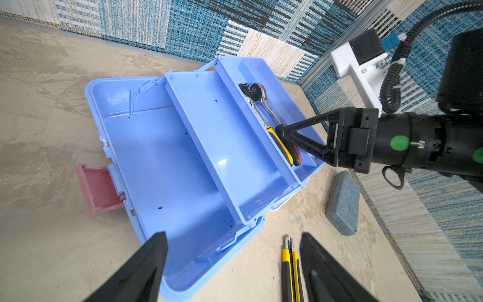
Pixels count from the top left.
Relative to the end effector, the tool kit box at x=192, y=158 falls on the left.
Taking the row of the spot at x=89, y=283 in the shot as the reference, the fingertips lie above it.
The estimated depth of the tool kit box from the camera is 313 millimeters.
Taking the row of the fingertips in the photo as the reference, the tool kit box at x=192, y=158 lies above it.
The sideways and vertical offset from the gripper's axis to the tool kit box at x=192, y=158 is 70 millimeters left and 73 millimeters down.
